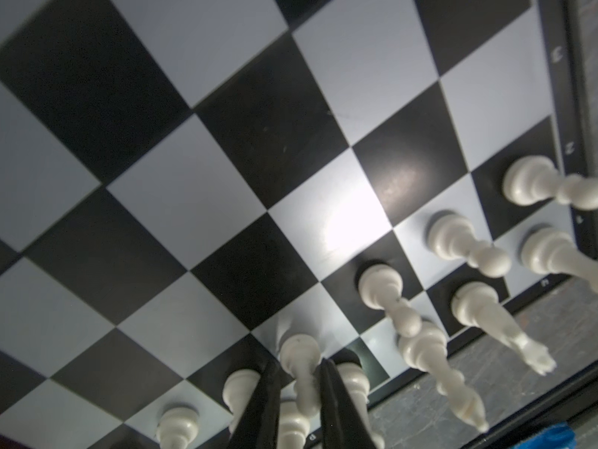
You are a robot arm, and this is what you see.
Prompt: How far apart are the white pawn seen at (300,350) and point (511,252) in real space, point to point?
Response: 9.3 centimetres.

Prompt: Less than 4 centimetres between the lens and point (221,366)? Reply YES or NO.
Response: NO.

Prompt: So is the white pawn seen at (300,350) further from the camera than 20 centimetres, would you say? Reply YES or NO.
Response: NO.

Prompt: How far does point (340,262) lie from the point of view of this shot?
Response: 9.0 centimetres.

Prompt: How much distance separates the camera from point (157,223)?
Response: 7.6 centimetres.

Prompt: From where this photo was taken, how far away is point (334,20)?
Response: 6.6 centimetres.

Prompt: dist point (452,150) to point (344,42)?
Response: 4.7 centimetres.

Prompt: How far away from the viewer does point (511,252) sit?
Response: 10.1 centimetres.

